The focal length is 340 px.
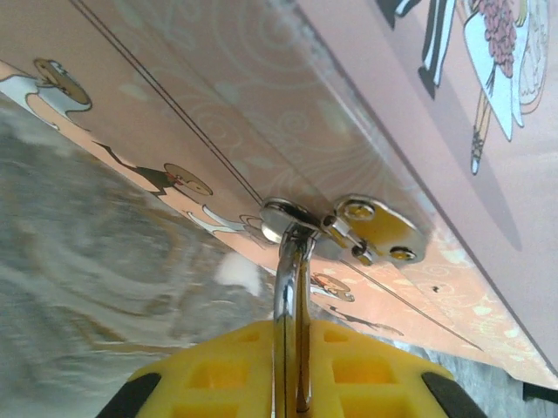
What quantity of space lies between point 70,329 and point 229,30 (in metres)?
0.09

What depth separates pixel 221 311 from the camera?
0.413ft

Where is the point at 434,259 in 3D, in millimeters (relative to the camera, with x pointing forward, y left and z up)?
(67, -30, -10)

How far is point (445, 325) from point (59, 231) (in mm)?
114

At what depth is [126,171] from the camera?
100mm

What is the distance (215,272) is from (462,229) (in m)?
0.09

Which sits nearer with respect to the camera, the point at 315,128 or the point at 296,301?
the point at 315,128

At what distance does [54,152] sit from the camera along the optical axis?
0.304 ft

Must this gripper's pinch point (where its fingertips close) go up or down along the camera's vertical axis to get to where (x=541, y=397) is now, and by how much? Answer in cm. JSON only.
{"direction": "down", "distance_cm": 16.8}

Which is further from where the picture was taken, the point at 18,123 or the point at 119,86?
the point at 18,123

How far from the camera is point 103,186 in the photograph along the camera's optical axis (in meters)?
0.10

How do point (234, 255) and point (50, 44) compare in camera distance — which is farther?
point (234, 255)

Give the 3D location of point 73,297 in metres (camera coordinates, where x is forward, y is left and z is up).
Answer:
(0.094, 0.058, -0.024)

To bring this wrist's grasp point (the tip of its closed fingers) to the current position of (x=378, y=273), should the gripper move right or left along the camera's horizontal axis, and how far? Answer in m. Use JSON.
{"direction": "right", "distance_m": 0.022}

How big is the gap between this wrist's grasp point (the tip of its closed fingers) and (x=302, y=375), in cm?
3.0

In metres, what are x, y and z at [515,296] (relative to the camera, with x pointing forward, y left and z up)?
(0.080, -0.055, -0.021)

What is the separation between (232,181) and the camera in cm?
7.1

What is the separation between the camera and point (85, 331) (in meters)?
0.10

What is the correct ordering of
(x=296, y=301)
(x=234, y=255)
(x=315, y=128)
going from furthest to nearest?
(x=234, y=255)
(x=296, y=301)
(x=315, y=128)

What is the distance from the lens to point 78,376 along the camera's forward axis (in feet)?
0.31

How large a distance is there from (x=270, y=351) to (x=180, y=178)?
0.147 feet

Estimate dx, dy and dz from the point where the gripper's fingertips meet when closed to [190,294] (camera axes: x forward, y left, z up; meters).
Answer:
(0.025, 0.033, 0.006)

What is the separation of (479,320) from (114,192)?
109mm

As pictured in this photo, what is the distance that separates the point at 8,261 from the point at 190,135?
64mm

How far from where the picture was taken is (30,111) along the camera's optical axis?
0.291ft

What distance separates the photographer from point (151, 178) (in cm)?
9.2

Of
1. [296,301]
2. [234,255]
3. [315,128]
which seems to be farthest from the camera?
[234,255]
